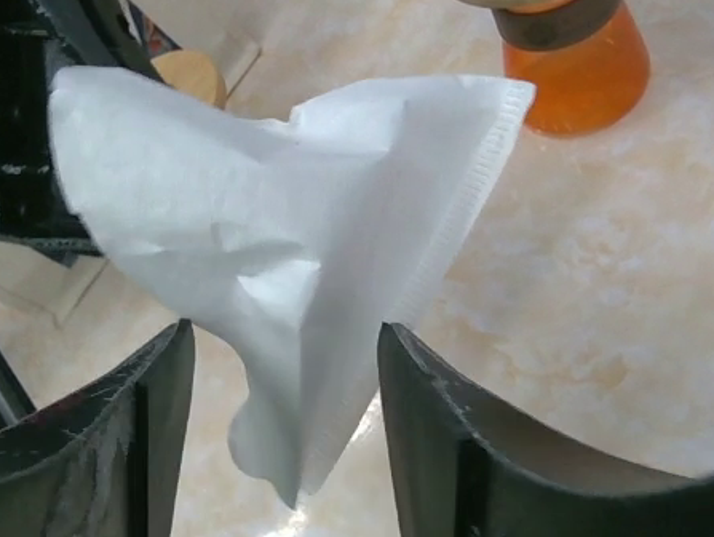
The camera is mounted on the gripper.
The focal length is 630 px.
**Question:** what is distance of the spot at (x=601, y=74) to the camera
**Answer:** 38.6 centimeters

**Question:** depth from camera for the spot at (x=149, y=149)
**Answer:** 11.1 centimeters

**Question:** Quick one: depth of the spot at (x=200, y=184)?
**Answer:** 11.3 centimeters

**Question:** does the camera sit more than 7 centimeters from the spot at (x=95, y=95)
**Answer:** yes

